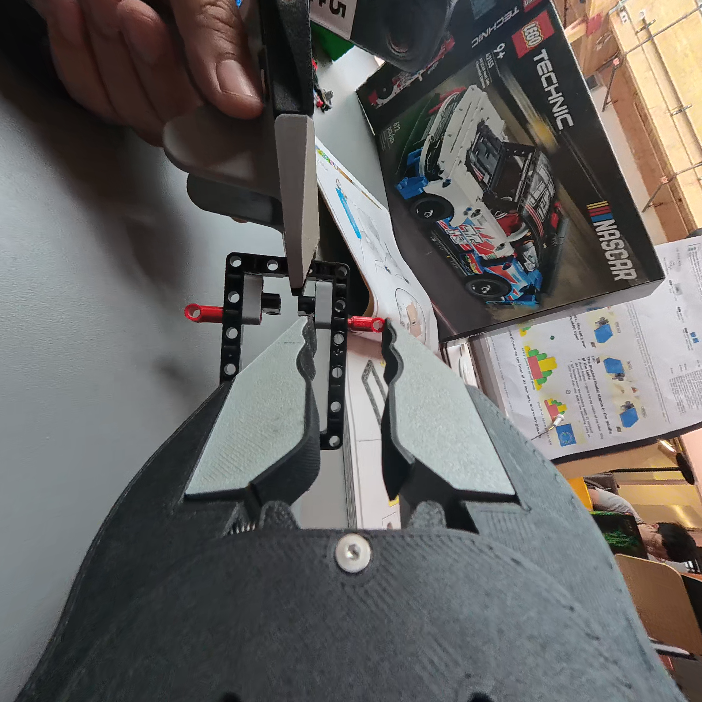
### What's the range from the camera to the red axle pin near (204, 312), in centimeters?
Depth: 13.1 centimeters.

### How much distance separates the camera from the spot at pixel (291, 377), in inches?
Somewhere near 3.8 inches.

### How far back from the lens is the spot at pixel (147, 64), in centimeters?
Around 11.6 centimeters.

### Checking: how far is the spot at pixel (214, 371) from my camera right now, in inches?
6.5 inches or so.

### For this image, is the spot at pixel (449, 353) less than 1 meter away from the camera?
yes

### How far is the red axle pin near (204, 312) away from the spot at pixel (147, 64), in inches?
That's roughly 3.9 inches.

